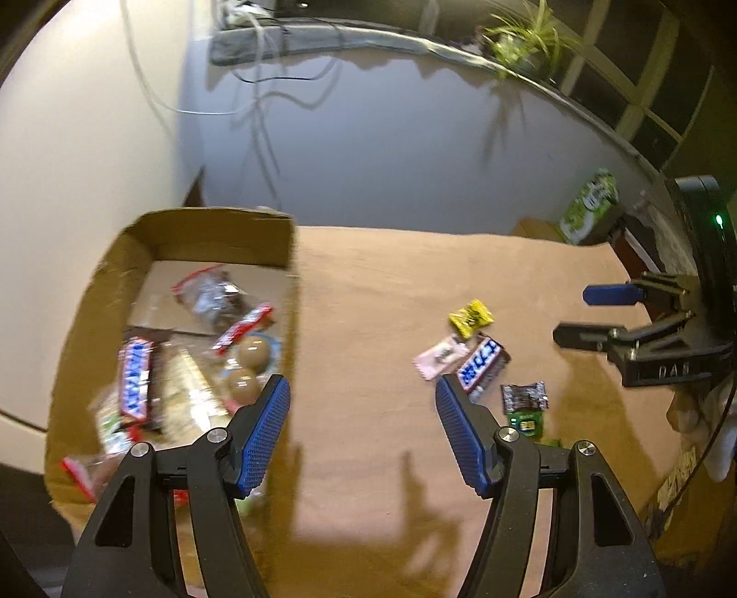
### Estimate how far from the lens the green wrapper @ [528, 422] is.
20.7 cm.

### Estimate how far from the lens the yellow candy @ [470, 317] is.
25.6 cm.

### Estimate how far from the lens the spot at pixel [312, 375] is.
21.0 cm.

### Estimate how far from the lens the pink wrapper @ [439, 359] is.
23.2 cm.

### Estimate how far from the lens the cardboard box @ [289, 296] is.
23.8 cm.

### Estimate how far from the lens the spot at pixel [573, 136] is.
53.3 cm.

